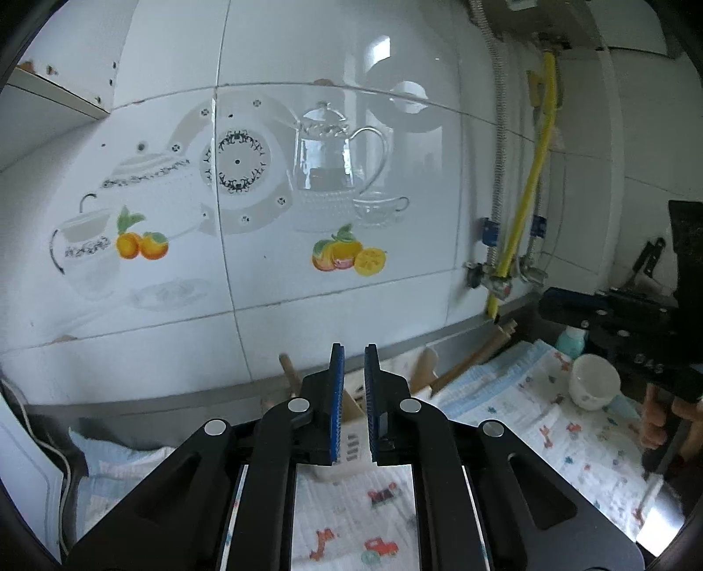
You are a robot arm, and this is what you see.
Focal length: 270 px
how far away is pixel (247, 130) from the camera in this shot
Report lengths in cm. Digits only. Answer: 22.5
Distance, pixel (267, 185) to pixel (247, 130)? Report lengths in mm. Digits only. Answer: 63
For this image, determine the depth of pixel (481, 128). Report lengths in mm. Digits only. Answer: 343
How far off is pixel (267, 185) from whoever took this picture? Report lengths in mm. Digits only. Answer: 256
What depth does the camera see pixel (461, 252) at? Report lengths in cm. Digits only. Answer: 40.8
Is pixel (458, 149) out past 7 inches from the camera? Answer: yes
